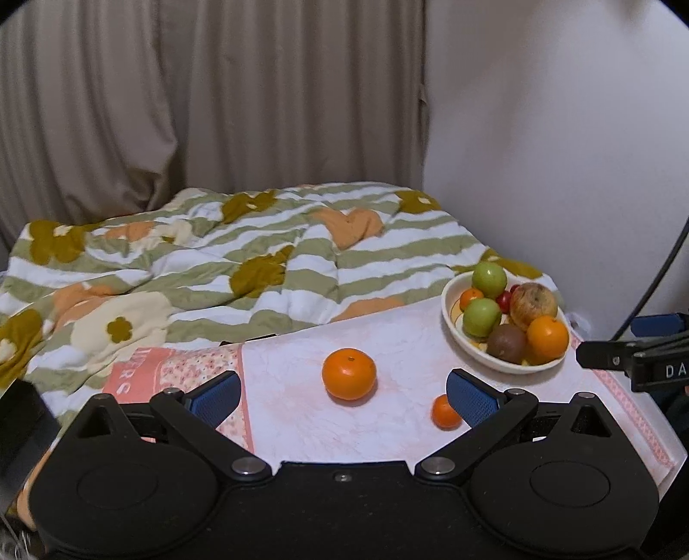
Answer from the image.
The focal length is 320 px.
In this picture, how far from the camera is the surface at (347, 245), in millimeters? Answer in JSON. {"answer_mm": 933}
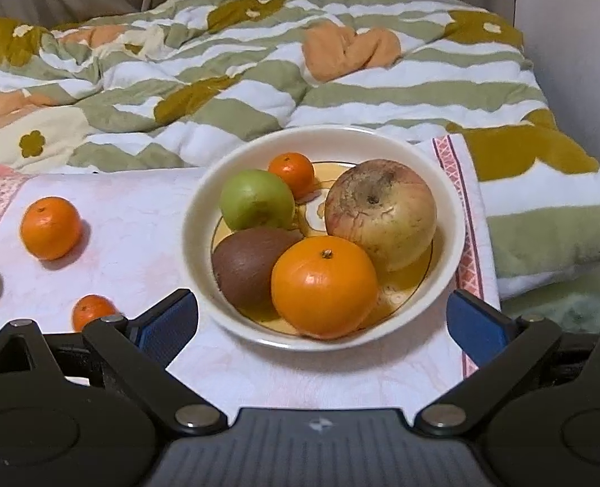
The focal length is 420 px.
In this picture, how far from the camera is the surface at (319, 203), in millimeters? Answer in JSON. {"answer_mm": 330}
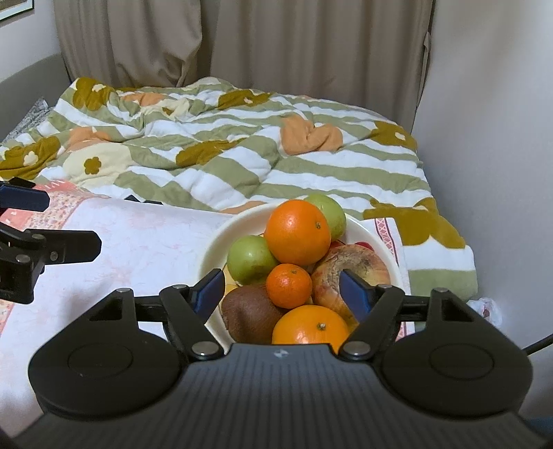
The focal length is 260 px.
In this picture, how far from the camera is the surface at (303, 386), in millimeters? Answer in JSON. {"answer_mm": 45}
